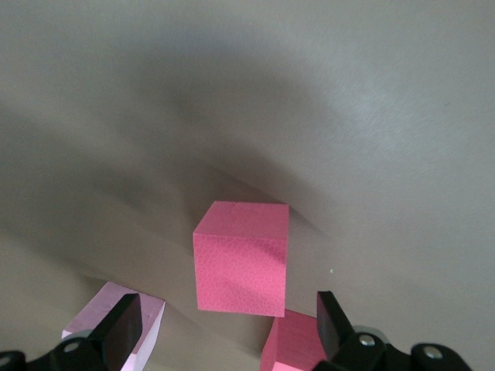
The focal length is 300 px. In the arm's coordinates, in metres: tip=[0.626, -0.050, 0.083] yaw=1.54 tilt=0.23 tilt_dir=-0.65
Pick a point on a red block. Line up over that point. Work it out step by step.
Red block: pixel (240, 239)
Where the gripper would land: (238, 265)
Offset right in the picture ≈ 0.001 m
Offset up in the picture ≈ 0.019 m
Picture right, in the arm's axes = (cos(yaw), sin(yaw)) = (cos(1.54), sin(1.54)) = (0.031, 1.000)
Picture up, in the arm's axes = (-sin(yaw), cos(yaw)) = (-1.000, 0.031)
Move = offset right × picture right + offset up × picture up = 0.001 × (0.031, 1.000) + 0.019 × (-1.000, 0.031) = (-0.019, 0.002) m
Target = tip + move = (0.626, -0.050) + (-0.019, 0.002) = (0.607, -0.048) m
Distance to move = √((-0.019)² + 0.002²) = 0.019 m
Lined up to begin with (within 0.02 m)? 0.019 < 0.02, so yes
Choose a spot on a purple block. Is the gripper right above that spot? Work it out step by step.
Purple block: pixel (91, 314)
Where the gripper would land: (238, 265)
Offset right in the picture ≈ -0.127 m
Offset up in the picture ≈ -0.067 m
Picture right, in the arm's axes = (cos(yaw), sin(yaw)) = (cos(1.54), sin(1.54)) = (0.031, 1.000)
Picture up, in the arm's axes = (-sin(yaw), cos(yaw)) = (-1.000, 0.031)
Move = offset right × picture right + offset up × picture up = -0.127 × (0.031, 1.000) + (-0.067) × (-1.000, 0.031) = (0.063, -0.129) m
Target = tip + move = (0.626, -0.050) + (0.063, -0.129) = (0.689, -0.179) m
Distance to move = √(0.063² + (-0.129)²) = 0.144 m
Lined up (within 0.02 m)? 0.144 ≥ 0.02, so no
